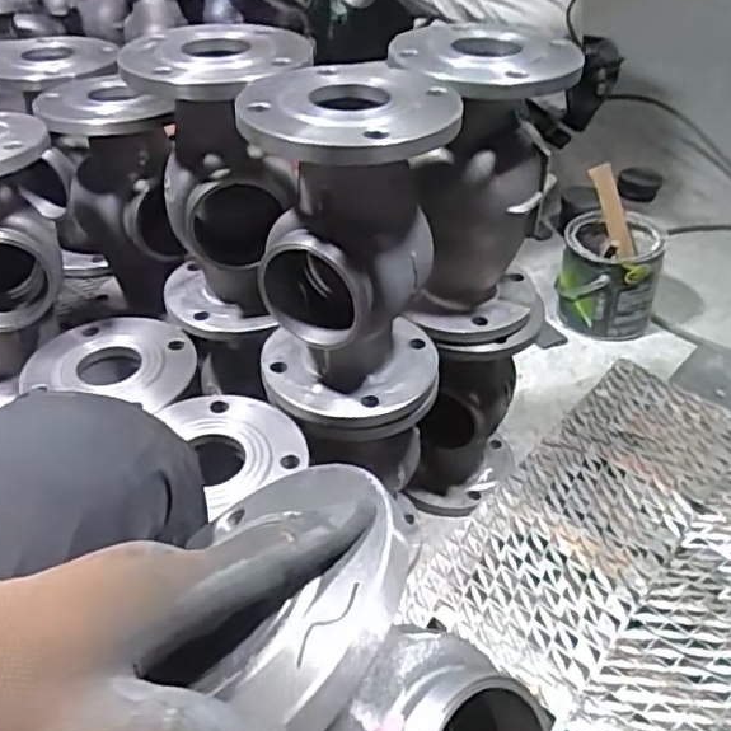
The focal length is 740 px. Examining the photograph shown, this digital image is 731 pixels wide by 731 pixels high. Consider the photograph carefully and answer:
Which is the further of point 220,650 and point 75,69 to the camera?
point 75,69

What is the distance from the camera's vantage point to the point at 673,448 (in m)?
0.800

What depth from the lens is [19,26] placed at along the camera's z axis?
1.441 meters

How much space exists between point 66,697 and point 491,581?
48.1cm

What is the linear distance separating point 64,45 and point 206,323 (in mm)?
477

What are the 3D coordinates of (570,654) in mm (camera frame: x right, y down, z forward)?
(170, 240, 613)

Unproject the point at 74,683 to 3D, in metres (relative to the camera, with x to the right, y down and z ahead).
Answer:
(-0.096, 0.104, 0.240)

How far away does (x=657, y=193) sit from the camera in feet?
5.592

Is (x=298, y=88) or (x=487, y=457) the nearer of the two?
(x=298, y=88)

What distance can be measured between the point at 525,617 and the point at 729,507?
25.3 cm

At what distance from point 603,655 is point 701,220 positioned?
4.219ft

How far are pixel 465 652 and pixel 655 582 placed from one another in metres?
0.369

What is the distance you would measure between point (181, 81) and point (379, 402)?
0.336 metres

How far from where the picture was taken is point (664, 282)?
140.4 cm

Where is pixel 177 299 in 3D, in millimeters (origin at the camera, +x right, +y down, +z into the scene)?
(-209, -73, 811)

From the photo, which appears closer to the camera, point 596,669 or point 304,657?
point 304,657

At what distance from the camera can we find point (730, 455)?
30.91 inches

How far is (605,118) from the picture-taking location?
193.0 cm

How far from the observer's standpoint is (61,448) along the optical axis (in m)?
0.347

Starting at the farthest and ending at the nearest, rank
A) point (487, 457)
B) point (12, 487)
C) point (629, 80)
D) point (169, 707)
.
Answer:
1. point (629, 80)
2. point (487, 457)
3. point (12, 487)
4. point (169, 707)

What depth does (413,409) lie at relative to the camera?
0.707 meters

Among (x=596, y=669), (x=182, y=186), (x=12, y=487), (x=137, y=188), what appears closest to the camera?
(x=12, y=487)

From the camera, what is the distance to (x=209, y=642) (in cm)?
29.0
